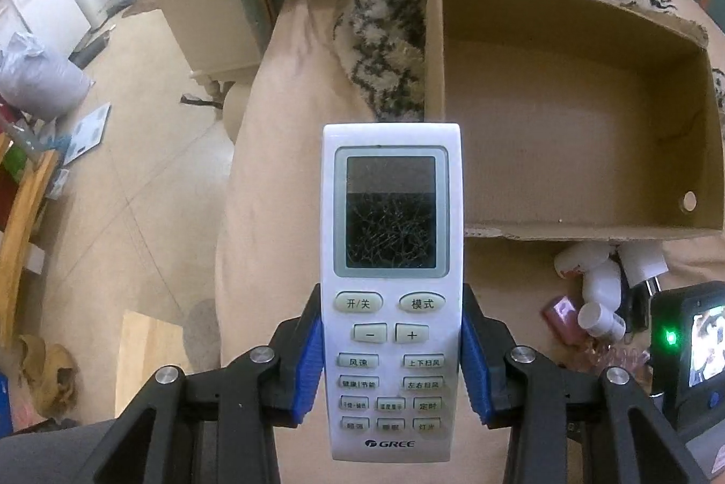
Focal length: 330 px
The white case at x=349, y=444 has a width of 4.3 cm.
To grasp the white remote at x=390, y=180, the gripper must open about 4.3 cm.
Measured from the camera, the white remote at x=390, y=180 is 9.7 cm away.
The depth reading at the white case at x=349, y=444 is 9.3 cm.
